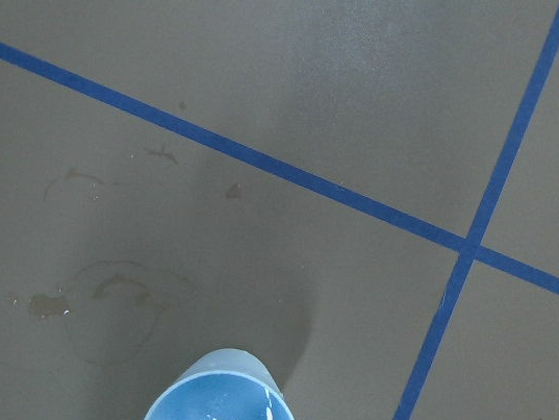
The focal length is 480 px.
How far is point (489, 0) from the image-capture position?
32.0 centimetres

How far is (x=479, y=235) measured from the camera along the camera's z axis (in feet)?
1.040

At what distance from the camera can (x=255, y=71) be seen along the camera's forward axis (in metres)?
0.312

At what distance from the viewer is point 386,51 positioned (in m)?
0.317

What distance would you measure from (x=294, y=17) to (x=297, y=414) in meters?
0.257

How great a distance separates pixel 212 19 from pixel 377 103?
0.398ft

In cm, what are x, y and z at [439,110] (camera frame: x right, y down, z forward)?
(10.5, -6.5, 31.7)

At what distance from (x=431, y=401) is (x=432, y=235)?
106 millimetres

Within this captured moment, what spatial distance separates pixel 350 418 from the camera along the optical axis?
0.311m

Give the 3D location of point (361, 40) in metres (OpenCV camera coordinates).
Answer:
(0.054, -0.112, 0.316)

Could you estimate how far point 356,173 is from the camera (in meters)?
0.314

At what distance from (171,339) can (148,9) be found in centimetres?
21.5

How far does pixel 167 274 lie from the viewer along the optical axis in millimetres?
308

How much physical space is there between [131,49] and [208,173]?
9.6cm

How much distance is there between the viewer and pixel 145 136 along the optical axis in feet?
1.012

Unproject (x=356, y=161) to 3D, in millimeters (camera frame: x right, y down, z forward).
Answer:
(50, -32, 314)

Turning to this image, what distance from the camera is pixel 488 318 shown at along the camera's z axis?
31.6 centimetres
